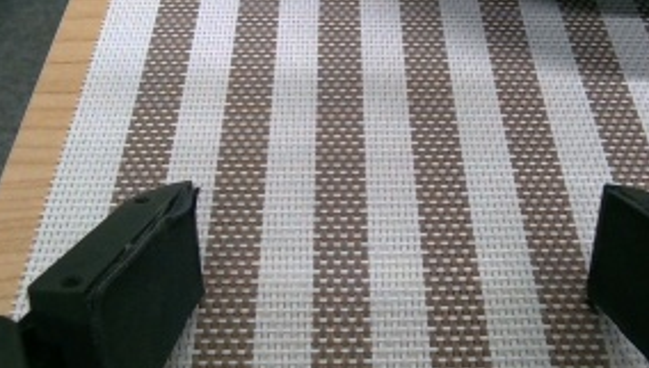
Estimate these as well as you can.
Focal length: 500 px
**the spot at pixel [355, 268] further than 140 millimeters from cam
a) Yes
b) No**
b

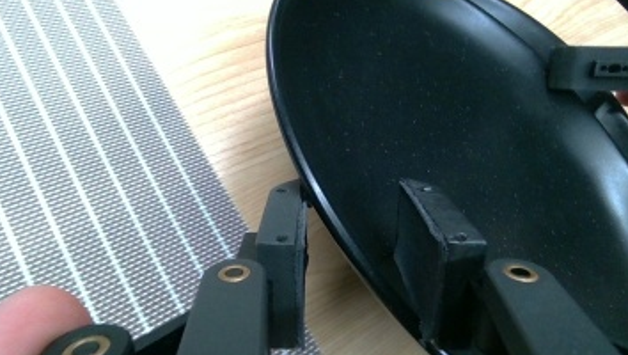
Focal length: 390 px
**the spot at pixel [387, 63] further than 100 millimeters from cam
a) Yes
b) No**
a

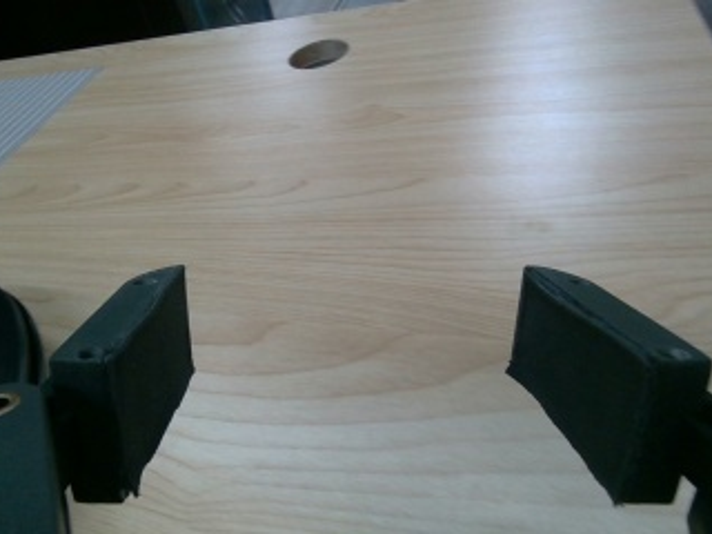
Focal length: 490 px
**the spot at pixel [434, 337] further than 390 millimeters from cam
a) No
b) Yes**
a

